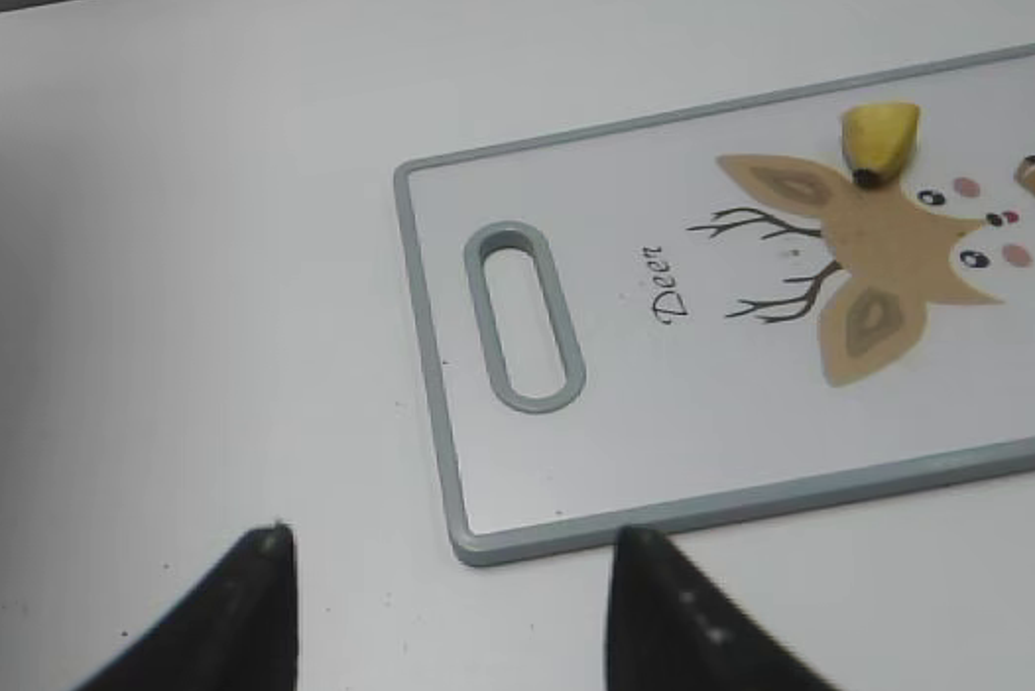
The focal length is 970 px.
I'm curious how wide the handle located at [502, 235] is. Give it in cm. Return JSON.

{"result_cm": 4.0}

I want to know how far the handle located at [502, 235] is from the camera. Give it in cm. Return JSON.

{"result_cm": 45.7}

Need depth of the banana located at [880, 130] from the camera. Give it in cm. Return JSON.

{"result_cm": 43.3}

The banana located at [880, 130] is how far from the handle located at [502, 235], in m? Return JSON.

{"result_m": 0.173}

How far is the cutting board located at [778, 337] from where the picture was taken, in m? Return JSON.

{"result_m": 0.401}

